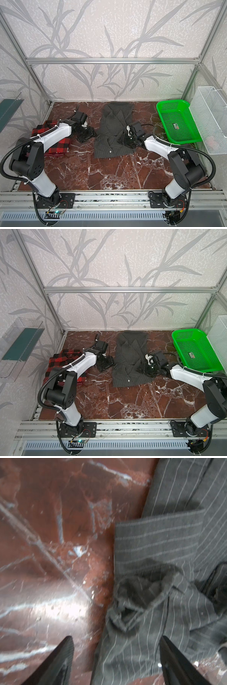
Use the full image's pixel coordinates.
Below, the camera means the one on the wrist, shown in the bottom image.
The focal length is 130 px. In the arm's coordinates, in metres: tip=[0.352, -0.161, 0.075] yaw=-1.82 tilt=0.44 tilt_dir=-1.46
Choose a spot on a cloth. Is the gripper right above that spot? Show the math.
Cloth: at (171, 546)
Spot straight below the gripper: (93, 600)
Error right in the picture ≈ 0.085 m
Error up in the picture ≈ 0.058 m
Picture right, in the arm's axes = (cos(yaw), sin(yaw)) = (cos(-1.82), sin(-1.82)) = (-0.247, -0.969)
Picture up, in the arm's axes = (-sin(yaw), cos(yaw)) = (0.969, -0.247)
Move = error right · picture right + error up · picture up = 0.085 · (-0.247, -0.969) + 0.058 · (0.969, -0.247) = (0.035, -0.097) m
Goal = tip + move = (0.352, -0.161) + (0.035, -0.097) = (0.387, -0.258) m
Length of the move = √(0.035² + (-0.097)²) = 0.103 m
Lined up (within 0.02 m)? 0.103 ≥ 0.02, so no
